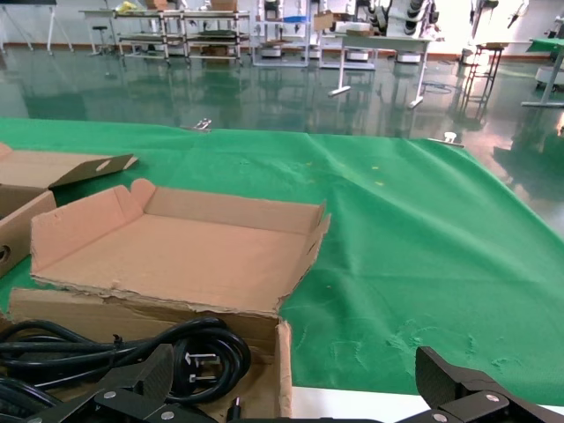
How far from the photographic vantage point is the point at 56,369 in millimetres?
239

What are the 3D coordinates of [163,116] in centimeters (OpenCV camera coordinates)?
(-101.2, -81.3, 289.4)

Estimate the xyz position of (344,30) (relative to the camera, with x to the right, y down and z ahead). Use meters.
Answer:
(0.519, -1.577, 2.953)

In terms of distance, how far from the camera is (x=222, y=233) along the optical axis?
404 mm

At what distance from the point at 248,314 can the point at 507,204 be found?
416 mm

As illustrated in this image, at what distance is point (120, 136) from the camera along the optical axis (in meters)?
0.694

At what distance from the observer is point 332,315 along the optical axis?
316mm

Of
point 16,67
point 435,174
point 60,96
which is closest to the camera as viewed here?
point 435,174

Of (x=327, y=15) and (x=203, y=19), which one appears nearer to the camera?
(x=327, y=15)

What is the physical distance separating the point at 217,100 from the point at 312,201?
3016 millimetres

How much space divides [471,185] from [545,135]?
8.567 feet

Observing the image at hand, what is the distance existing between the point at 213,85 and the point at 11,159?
3.303 meters

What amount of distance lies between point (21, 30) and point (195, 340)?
6415 mm

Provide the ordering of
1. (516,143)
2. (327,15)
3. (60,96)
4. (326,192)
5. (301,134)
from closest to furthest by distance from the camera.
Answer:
(326,192)
(301,134)
(516,143)
(327,15)
(60,96)

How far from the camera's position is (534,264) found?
14.71 inches

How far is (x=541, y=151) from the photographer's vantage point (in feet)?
7.415

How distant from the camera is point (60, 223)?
0.339m

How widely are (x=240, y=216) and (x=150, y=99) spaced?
3311mm

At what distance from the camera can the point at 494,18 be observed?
3.986 metres

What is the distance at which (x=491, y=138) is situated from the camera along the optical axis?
7.995 feet

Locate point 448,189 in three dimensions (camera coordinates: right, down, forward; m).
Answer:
(0.248, -0.035, 0.517)

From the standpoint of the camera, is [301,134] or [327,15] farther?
[327,15]

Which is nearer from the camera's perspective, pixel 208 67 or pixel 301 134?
pixel 301 134
